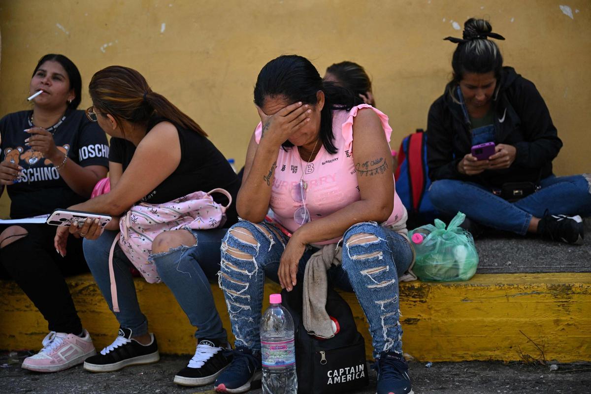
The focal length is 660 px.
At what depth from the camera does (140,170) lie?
3203 mm

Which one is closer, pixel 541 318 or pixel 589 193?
pixel 541 318

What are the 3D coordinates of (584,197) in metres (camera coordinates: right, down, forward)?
(1.68, 0.00, 3.84)

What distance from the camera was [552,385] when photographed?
2.85m

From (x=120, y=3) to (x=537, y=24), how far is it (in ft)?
9.97

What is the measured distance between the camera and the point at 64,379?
10.9 feet

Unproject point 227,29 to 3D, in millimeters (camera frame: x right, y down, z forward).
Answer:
(-509, -1247, 4910)

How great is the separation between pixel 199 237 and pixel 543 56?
2684 mm

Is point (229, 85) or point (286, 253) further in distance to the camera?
point (229, 85)

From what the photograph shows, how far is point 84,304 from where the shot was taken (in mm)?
3717

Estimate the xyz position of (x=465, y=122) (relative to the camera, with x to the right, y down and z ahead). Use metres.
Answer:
(1.03, -0.45, 4.01)

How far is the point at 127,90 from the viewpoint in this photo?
10.8 feet

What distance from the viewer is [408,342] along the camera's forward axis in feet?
10.6

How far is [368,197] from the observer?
2.83 metres

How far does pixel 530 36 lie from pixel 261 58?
1.89 m

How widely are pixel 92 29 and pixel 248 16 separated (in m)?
1.24

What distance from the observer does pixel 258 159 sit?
9.64 ft

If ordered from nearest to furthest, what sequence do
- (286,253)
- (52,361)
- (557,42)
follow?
(286,253) < (52,361) < (557,42)

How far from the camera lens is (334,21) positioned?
15.5 ft

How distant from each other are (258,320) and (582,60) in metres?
2.88

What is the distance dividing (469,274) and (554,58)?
1985mm

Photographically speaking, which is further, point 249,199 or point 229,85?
point 229,85

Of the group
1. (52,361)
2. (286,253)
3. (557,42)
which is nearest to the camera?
(286,253)
